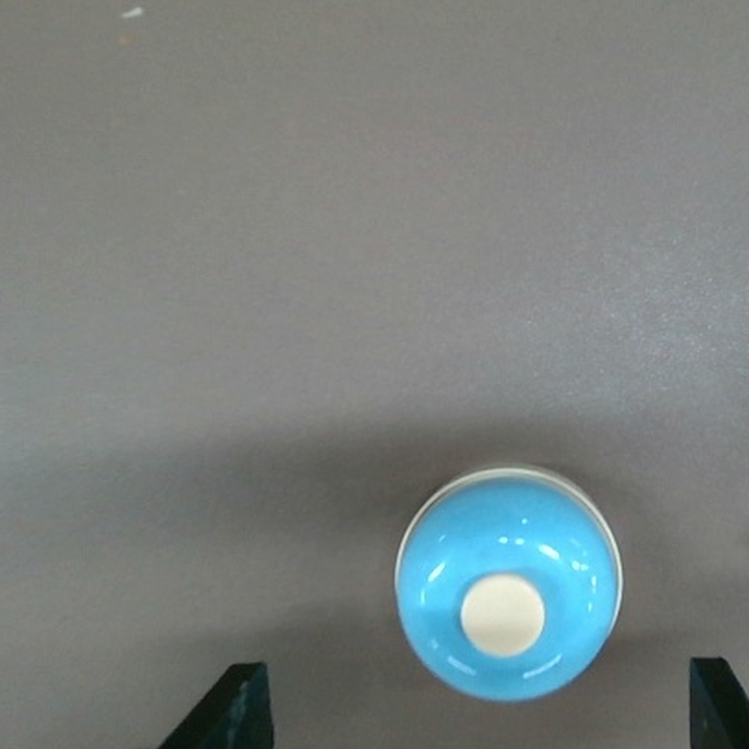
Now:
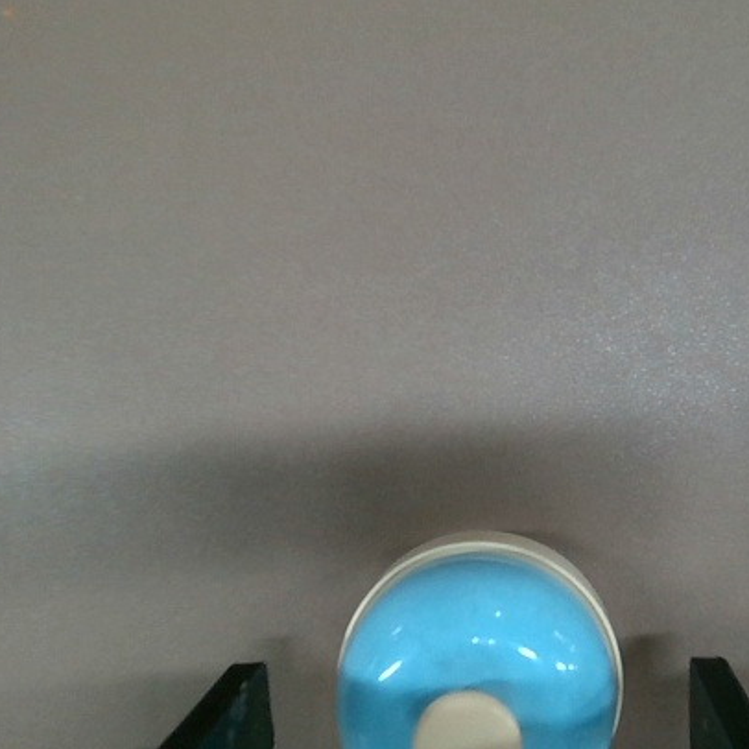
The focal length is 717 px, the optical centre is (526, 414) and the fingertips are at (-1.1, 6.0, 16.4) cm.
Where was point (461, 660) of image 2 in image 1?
[498, 552]
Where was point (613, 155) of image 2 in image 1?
[617, 157]
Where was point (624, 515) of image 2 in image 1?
[623, 450]
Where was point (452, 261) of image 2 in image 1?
[486, 243]
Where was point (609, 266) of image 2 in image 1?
[614, 248]
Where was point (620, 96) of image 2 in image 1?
[623, 108]
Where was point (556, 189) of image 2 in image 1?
[570, 184]
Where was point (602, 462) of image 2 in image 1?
[606, 407]
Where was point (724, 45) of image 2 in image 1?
[709, 65]
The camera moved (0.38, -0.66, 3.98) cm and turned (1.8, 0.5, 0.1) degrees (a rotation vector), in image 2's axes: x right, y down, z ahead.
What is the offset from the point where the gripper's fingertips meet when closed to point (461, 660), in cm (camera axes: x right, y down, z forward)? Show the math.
In image 1: (498, 552)
Lens distortion: small
With the camera's turn undone = (498, 552) rotated by (-1.8, -0.5, -0.1) degrees = (492, 576)
Parallax in y = 576 - 660 = -84 px
Pixels from centre = 576 - 414 = 162 px
Depth = (focal length · move down - pixels from centre · move ahead) / parallax = (717 · (-0.66) - 162 · 3.98) / (-84) = (-473.22 - 644.76) / (-84) = -1117.98 / (-84) = 13.3 cm
Right of the camera = (x - centre x) · depth / focal length = (461 - 526) · 13.3 / 717 = -1.2 cm
Down from the camera = (y - centre y) · depth / focal length = (660 - 414) · 13.3 / 717 = 4.6 cm
Offset = (right, down, depth) - fingertips = (-1.2, 4.6, 13.3) - (-1.1, 6.0, 16.4) = (-0.1, -1.4, -3.1) cm
Between the fingers? maybe
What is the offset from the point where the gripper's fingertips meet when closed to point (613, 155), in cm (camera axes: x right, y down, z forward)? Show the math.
In image 1: (617, 157)
Lens distortion: small
With the camera's turn undone = (617, 157) rotated by (-1.8, -0.5, -0.1) degrees = (609, 182)
Parallax in y = 182 - 155 = 27 px
Pixels from centre = 182 - 414 = -232 px
Depth = (focal length · move down - pixels from centre · move ahead) / parallax = (717 · (-0.66) - (-232) · 3.98) / 27 = (-473.22 - (-923.36)) / 27 = 450.14 / 27 = 16.7 cm
Right of the camera = (x - centre x) · depth / focal length = (613 - 526) · 16.7 / 717 = 2.0 cm
Down from the camera = (y - centre y) · depth / focal length = (155 - 414) · 16.7 / 717 = -6.0 cm
Offset = (right, down, depth) - fingertips = (2.0, -6.0, 16.7) - (-1.1, 6.0, 16.4) = (3.1, -12.0, 0.3) cm
Between the fingers? no
